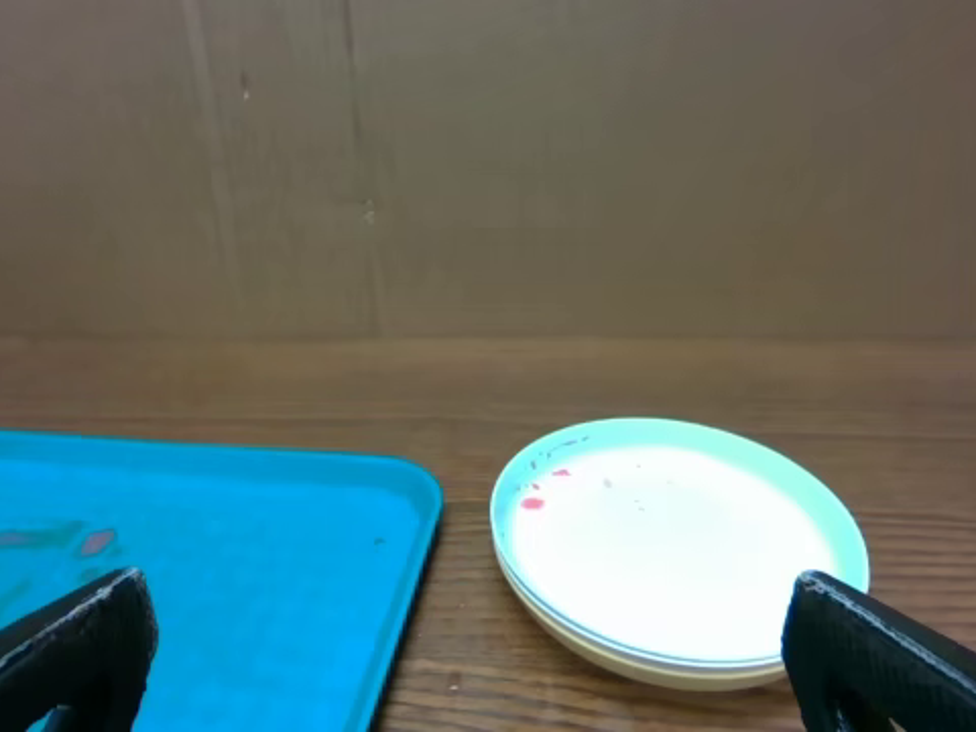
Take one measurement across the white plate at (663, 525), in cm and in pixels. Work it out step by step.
Real size ≈ 18.4 cm
Edge pixels: (490, 506), (867, 582)
Apparent size = sqrt((867 - 490)^2 + (582 - 506)^2) = 385 px
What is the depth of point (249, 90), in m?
0.570
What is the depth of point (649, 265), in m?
0.591
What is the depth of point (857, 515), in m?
0.384
